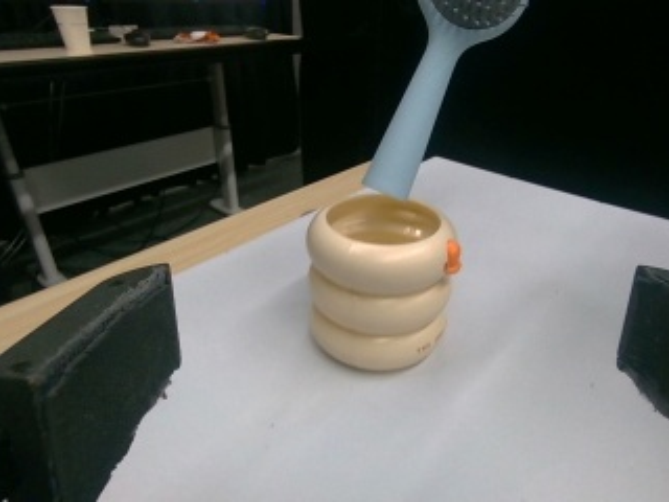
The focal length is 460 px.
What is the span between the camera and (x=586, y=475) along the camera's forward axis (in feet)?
0.822

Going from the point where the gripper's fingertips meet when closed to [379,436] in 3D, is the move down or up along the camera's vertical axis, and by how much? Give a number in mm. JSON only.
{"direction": "down", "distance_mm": 105}

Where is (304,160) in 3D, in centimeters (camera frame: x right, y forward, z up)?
(-11.8, 180.5, 36.0)

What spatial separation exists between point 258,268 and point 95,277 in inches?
6.51

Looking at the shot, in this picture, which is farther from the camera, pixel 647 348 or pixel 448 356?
pixel 448 356

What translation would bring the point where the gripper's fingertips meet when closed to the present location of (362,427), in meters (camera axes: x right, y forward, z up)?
(0.002, 0.167, -0.102)

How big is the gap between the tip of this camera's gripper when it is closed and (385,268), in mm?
160

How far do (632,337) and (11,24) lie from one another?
6.415ft

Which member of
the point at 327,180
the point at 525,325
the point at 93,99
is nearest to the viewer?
the point at 525,325

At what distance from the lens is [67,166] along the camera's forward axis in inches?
60.49

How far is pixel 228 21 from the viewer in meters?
1.815

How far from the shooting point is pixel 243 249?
46.5 centimetres

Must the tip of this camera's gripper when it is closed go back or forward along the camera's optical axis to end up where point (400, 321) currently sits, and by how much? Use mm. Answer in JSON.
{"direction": "forward", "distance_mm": 177}

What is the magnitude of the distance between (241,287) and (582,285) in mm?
316

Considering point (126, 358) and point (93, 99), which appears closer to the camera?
point (126, 358)

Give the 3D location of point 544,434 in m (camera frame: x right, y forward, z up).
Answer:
(0.131, 0.275, -0.114)

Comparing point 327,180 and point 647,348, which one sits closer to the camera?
point 647,348

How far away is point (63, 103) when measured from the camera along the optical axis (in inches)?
59.59

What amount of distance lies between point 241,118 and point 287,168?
412mm

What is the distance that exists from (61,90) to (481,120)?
133.0 cm

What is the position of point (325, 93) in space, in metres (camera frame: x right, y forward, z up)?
(-0.032, 1.626, 0.565)

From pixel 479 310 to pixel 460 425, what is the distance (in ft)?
0.410

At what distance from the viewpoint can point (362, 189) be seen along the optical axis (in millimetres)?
642

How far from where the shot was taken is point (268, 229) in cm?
54.8

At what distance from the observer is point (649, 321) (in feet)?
0.261

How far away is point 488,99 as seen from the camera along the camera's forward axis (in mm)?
944

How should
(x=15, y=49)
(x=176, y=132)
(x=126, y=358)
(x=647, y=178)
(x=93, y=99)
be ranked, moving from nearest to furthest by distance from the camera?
(x=126, y=358), (x=647, y=178), (x=15, y=49), (x=93, y=99), (x=176, y=132)
